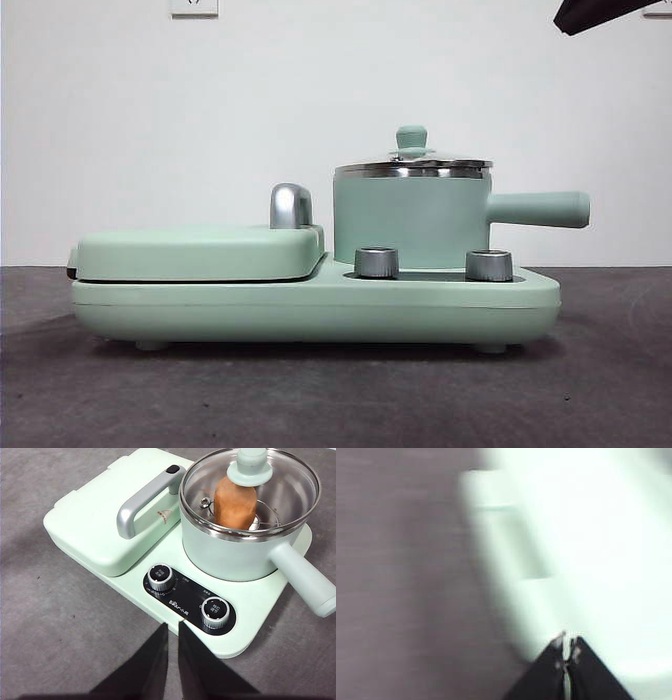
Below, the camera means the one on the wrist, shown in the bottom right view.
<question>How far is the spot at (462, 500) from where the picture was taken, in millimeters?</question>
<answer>Approximately 479 millimeters.</answer>
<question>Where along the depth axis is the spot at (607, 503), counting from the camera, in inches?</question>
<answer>Close to 13.4 inches.</answer>
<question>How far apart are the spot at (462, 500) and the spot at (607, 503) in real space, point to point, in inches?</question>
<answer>Close to 7.2 inches.</answer>
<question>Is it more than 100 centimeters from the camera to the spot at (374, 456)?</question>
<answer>Nope</answer>
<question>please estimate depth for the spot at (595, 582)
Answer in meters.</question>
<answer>Maybe 0.285 meters.</answer>
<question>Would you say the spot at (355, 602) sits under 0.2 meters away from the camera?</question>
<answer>Nope</answer>
